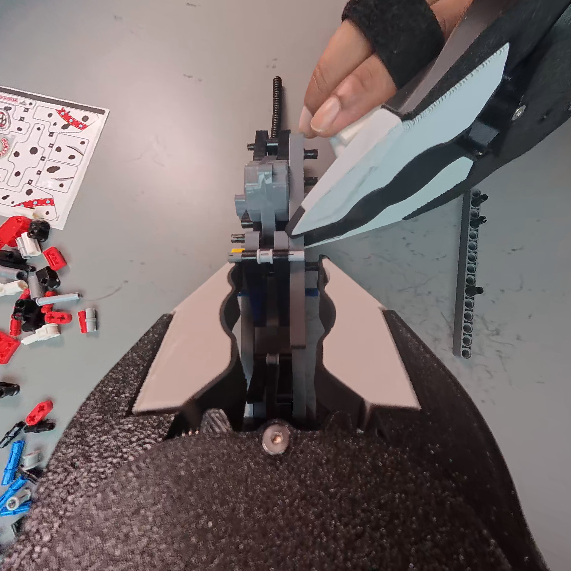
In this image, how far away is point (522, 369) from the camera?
0.157 metres

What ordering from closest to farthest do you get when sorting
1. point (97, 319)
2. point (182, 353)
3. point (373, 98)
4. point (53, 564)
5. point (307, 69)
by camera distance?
point (53, 564), point (182, 353), point (373, 98), point (97, 319), point (307, 69)

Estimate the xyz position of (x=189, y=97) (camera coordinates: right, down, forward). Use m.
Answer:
(-0.079, -0.155, 0.198)

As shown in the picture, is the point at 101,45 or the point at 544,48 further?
the point at 101,45

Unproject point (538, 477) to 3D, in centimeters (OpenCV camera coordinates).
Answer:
(15.5, 11.7, 14.7)

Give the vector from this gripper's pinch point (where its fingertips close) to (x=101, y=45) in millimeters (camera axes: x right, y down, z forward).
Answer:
(-159, -193, 55)

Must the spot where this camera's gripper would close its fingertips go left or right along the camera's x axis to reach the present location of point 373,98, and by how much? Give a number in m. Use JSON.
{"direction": "right", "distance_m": 0.038}

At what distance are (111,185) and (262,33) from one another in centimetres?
18.3

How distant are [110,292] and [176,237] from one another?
0.060 m

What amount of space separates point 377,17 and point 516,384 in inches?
8.39

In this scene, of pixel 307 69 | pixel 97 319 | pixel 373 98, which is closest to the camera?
pixel 373 98

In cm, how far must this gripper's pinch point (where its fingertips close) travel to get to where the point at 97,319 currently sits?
13.9

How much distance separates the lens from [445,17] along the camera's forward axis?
0.094 meters

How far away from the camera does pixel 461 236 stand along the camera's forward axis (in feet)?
0.564

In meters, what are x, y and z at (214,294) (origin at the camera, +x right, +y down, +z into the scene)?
(-0.030, 0.004, 0.102)

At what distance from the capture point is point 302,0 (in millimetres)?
211

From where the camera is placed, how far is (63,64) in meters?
0.204

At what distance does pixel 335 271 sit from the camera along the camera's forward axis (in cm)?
12.1

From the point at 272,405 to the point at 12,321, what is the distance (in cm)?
18.8

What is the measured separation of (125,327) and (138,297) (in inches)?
0.88

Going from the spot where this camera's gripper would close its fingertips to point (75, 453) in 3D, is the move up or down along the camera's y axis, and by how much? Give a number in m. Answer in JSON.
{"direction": "down", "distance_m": 0.051}

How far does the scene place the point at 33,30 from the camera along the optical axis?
210 mm

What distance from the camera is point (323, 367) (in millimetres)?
72

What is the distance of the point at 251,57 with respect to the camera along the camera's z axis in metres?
0.203

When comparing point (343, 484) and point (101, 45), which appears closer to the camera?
point (343, 484)

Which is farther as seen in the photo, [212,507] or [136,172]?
[136,172]

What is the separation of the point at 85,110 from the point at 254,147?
0.538 ft
